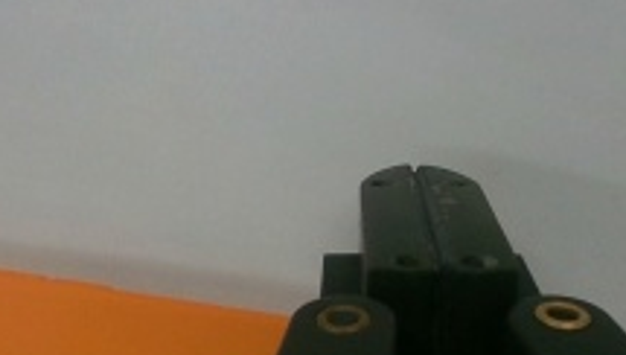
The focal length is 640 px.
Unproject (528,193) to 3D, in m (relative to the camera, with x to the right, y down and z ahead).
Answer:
(0.038, 0.003, 0.108)

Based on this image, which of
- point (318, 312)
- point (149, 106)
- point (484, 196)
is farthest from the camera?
point (149, 106)

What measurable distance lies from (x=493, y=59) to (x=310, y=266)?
52 millimetres

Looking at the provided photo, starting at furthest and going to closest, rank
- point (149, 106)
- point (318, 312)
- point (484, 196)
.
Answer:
point (149, 106), point (484, 196), point (318, 312)

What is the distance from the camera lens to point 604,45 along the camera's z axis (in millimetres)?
114

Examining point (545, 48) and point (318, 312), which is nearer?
point (318, 312)

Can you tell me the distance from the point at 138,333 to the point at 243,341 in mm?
17

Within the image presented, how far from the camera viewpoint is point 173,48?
0.14 metres

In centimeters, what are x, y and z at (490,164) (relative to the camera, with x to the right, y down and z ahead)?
(3.2, -0.2, 11.2)

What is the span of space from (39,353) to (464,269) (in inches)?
2.78

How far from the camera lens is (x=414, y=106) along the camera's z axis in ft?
0.39

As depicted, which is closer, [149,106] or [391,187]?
[391,187]

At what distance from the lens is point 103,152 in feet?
0.44

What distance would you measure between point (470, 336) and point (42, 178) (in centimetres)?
9.8

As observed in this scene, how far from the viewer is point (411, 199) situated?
9.5 cm

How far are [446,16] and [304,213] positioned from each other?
48 mm

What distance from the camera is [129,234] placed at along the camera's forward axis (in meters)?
0.13

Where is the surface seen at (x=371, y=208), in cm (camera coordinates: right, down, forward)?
(0.9, 0.5, 9.3)

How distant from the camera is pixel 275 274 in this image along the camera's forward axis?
4.55 inches

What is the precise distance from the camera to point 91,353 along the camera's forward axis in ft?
0.32

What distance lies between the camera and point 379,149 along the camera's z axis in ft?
0.39

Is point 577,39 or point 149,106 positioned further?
point 149,106
